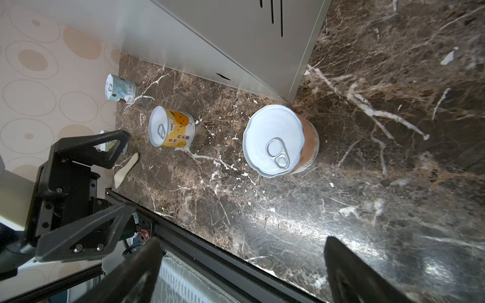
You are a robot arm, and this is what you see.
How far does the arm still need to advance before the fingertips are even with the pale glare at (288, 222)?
10.4 centimetres

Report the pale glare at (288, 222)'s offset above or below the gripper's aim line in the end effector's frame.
10.1 centimetres down

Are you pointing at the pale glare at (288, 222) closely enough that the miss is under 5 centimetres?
no

